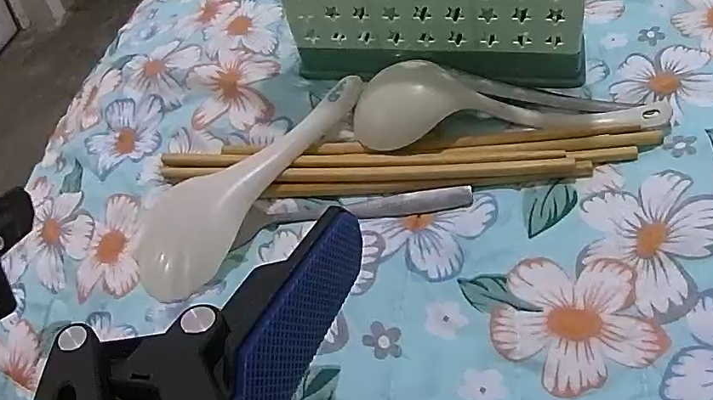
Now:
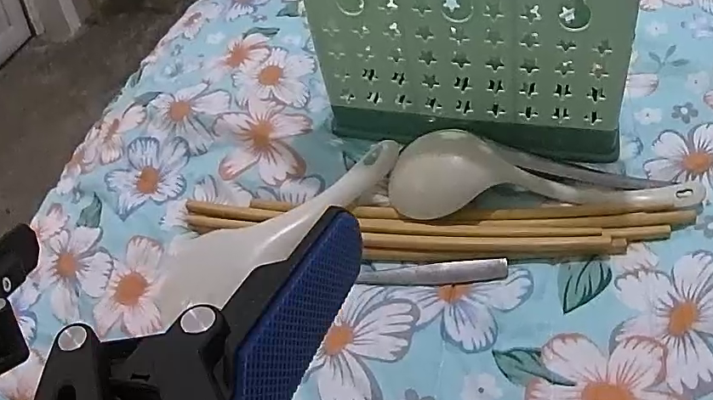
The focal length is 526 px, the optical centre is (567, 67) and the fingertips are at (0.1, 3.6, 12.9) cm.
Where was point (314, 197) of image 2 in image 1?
[281, 137]
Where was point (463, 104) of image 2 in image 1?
[425, 36]
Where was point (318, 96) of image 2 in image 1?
[286, 41]
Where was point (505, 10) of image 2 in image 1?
out of view
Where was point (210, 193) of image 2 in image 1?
[184, 144]
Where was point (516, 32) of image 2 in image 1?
out of view
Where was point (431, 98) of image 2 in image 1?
[394, 31]
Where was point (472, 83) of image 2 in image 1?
[431, 12]
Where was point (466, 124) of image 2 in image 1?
[429, 55]
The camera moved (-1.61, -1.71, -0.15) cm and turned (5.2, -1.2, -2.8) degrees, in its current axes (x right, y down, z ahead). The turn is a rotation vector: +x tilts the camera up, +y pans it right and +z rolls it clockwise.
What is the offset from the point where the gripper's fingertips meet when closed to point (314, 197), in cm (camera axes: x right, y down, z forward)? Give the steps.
Match in image 1: (281, 137)
Lens distortion: too large to triangulate
Estimated depth ≈ 25.6 cm
Right of the camera ≈ -13.8 cm
Down from the camera ≈ 7.1 cm
Offset = (right, down, depth) − fingertips = (-13.8, 7.1, 25.6) − (0.1, 3.6, 12.9) = (-13.9, 3.5, 12.7) cm
Between the fingers? no
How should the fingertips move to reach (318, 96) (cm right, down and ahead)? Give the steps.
Match in image 1: (286, 41)
Lens distortion: too large to triangulate
Estimated depth ≈ 33.3 cm
Right of the camera ≈ -17.2 cm
Down from the camera ≈ 2.0 cm
Offset = (right, down, depth) − fingertips = (-17.2, 2.0, 33.3) − (0.1, 3.6, 12.9) = (-17.3, -1.6, 20.4) cm
Between the fingers? no
